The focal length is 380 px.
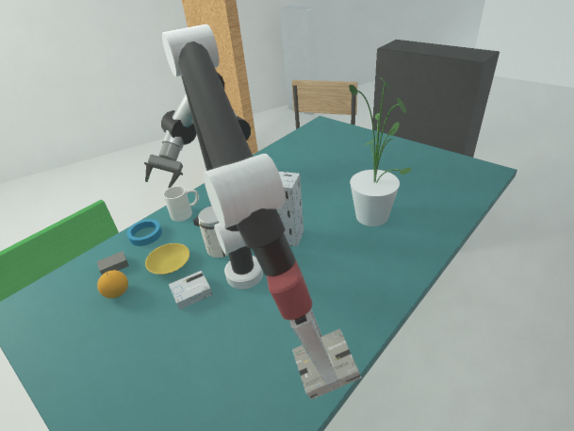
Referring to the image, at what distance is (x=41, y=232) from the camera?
2.23 meters

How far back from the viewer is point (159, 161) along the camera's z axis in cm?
124.5

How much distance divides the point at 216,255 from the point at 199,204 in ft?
0.96

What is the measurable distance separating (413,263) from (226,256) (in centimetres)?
50.9

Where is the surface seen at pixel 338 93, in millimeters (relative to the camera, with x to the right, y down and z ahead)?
(324, -762, 2405)

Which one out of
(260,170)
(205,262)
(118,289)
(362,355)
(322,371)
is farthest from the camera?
(205,262)

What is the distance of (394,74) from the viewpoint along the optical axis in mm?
1917

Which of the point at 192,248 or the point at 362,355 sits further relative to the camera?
the point at 192,248

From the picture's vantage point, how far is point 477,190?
1230 mm

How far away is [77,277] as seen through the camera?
1.06 m

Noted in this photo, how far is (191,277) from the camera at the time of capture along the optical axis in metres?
0.99

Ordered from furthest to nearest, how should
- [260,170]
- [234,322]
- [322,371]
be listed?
[234,322] > [322,371] > [260,170]

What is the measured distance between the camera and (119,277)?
3.177 feet

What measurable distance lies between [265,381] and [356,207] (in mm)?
555

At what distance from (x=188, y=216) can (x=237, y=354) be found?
544 mm

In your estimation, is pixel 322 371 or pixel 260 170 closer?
pixel 260 170

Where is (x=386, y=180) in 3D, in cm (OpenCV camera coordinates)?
(28.6, -10.0, 109.5)

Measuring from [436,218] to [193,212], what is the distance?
76.3 cm

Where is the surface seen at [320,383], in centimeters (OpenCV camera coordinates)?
(4.9, 24.3, 55.1)

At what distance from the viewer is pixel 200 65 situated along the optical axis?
0.62 m

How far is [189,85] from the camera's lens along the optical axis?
607 mm

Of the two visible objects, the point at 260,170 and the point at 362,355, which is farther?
the point at 362,355

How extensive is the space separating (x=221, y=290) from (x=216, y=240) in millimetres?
134
